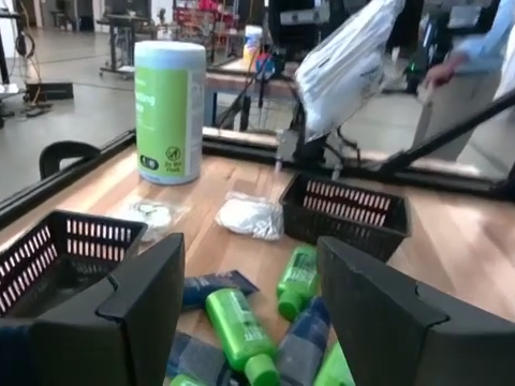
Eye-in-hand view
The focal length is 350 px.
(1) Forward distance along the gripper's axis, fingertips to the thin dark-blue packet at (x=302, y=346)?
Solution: 132 mm
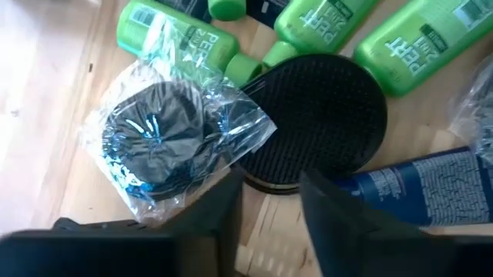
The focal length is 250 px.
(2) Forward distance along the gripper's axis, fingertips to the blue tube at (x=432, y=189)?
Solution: 24 mm
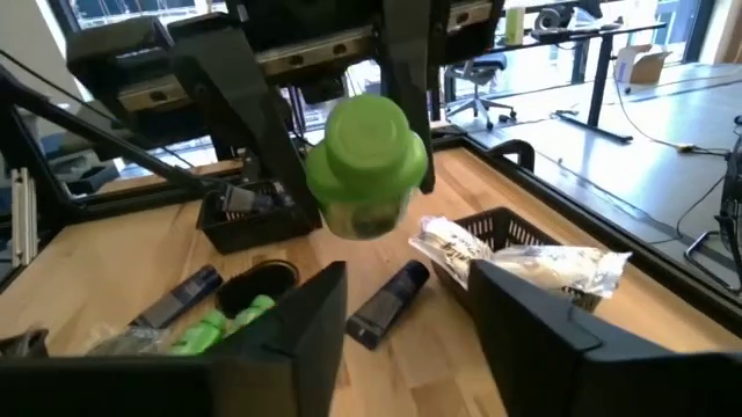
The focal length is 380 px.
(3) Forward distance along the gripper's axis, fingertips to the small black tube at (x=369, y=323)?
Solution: 199 mm
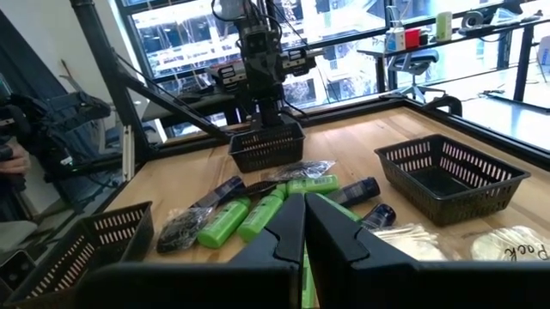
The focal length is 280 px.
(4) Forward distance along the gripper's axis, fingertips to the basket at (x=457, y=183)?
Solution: 264 mm
